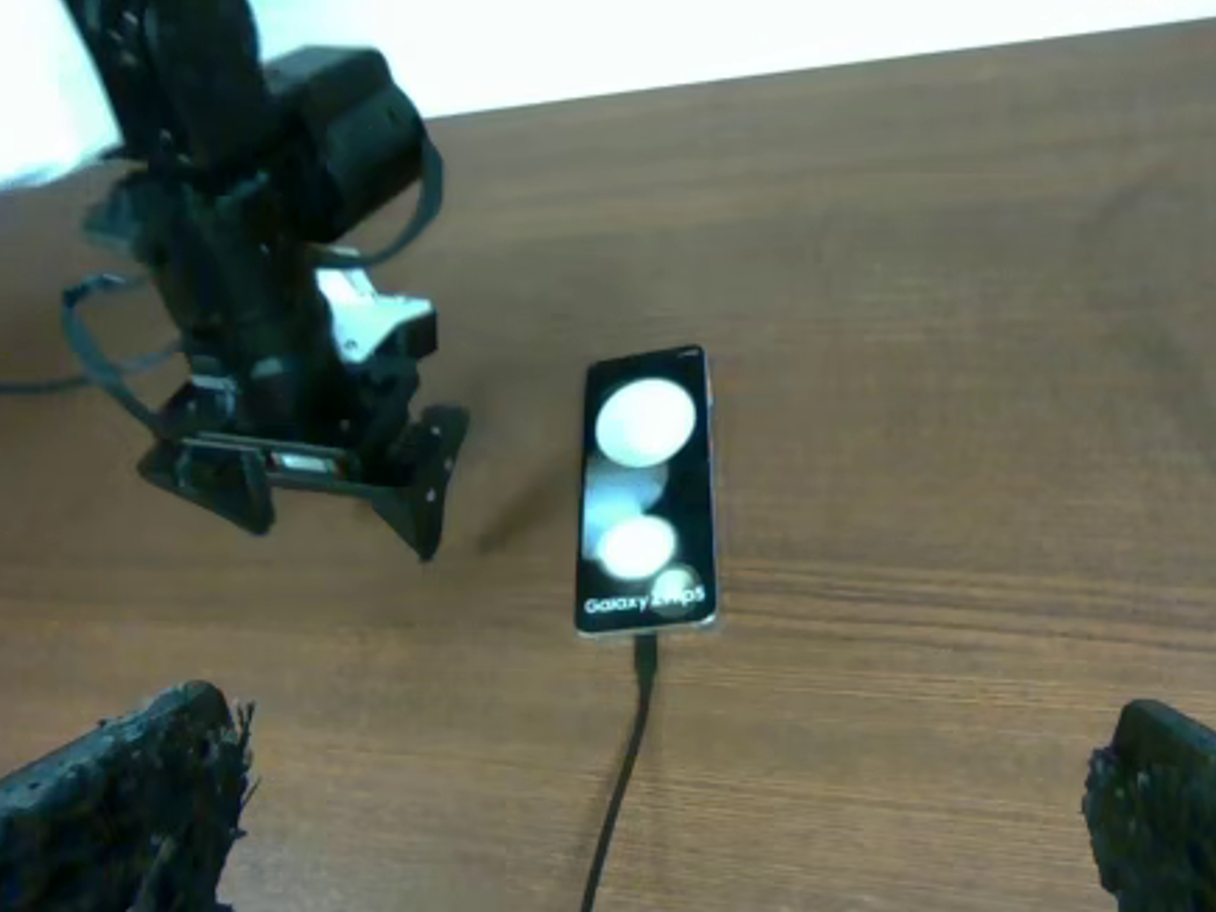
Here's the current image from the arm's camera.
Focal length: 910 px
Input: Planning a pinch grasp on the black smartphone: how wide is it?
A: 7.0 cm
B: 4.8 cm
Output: A
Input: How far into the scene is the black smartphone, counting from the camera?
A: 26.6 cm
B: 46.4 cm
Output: B
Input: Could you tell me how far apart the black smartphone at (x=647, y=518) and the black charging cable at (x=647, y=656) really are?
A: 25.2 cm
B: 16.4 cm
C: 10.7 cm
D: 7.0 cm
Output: D
